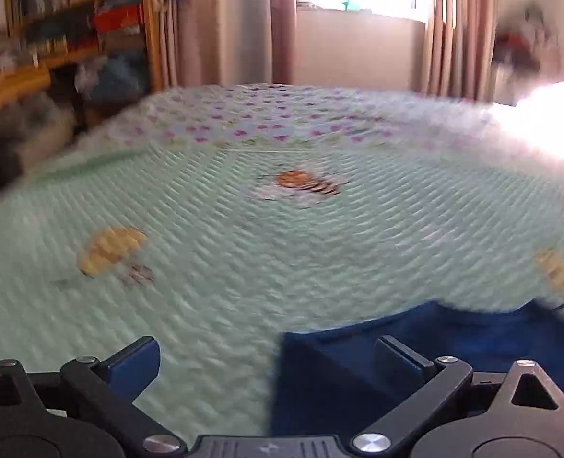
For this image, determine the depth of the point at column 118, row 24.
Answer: Looks like 1560 mm.
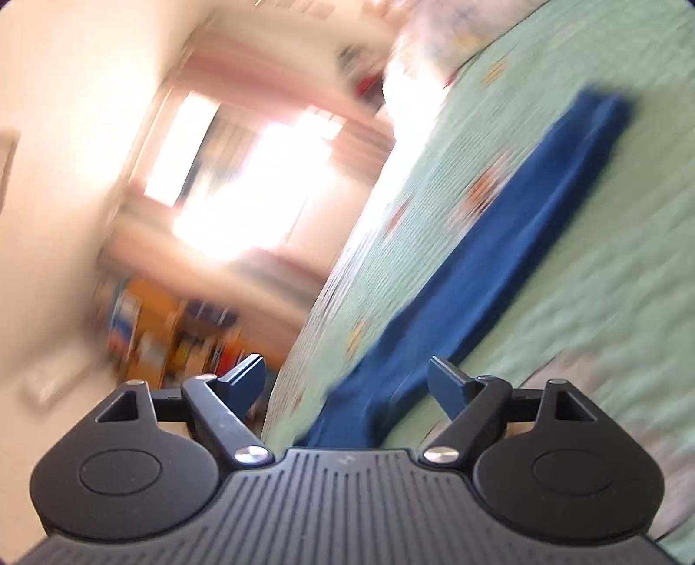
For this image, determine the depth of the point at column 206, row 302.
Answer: Looks like 2546 mm.
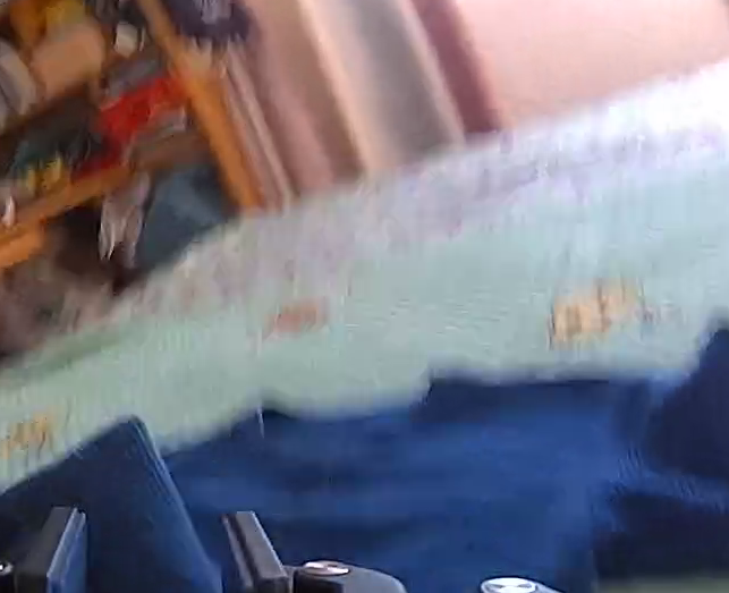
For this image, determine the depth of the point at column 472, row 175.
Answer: Looks like 1542 mm.
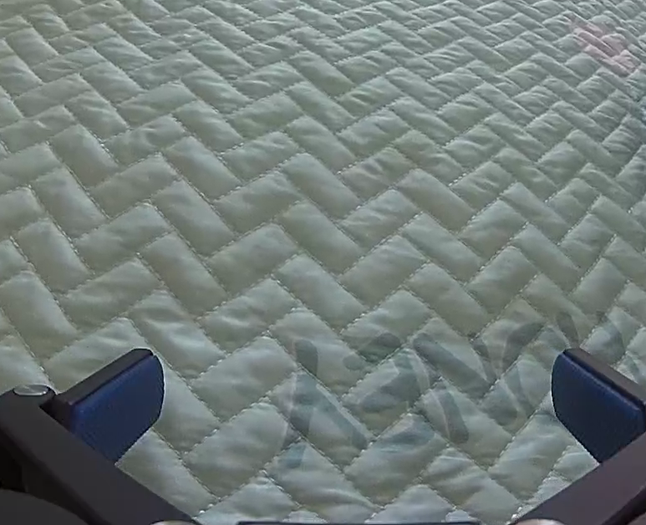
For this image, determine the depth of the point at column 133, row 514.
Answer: Looks like 70 mm.
